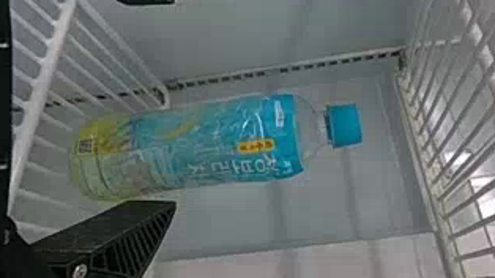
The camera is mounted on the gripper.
need width of the blue cap
In inches, please. Digits only.
0.9
How much distance separates the camera from the blue cap? In inches, please. Digits only.
9.3
